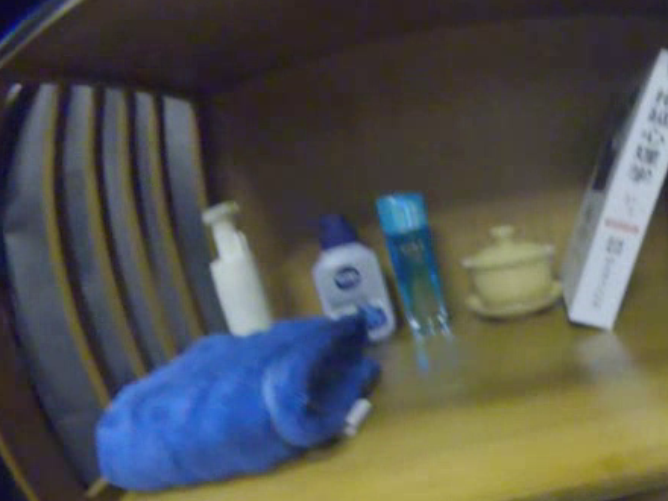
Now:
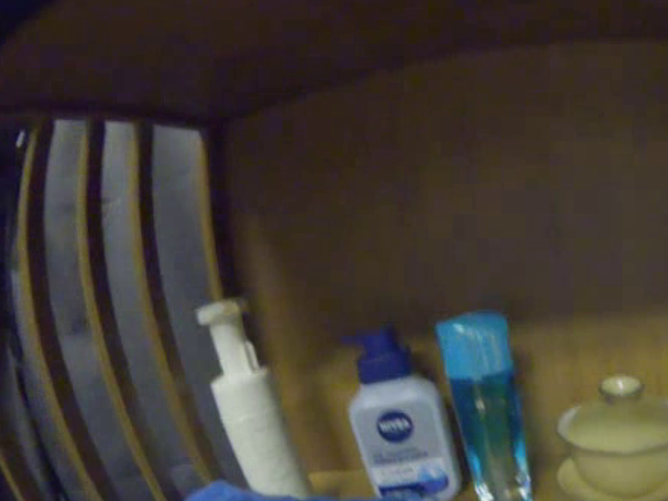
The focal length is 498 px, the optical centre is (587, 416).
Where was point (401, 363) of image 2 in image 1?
[351, 235]
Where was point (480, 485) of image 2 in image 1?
[410, 317]
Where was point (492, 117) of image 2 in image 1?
[409, 77]
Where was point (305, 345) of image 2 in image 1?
[275, 245]
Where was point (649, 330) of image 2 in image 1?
[523, 209]
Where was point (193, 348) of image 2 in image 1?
[195, 246]
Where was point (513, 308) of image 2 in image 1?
[429, 194]
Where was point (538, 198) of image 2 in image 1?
[441, 127]
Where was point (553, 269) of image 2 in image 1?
[453, 172]
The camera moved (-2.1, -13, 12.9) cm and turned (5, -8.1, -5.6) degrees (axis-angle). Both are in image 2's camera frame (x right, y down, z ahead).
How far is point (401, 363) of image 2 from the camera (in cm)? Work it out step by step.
Match in image 1: (351, 235)
Lens distortion: too large to triangulate
Depth by eye ≈ 29.8 cm
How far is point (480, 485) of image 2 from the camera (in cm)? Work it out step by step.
Match in image 1: (410, 317)
Lens distortion: too large to triangulate
Depth by eye ≈ 31.0 cm
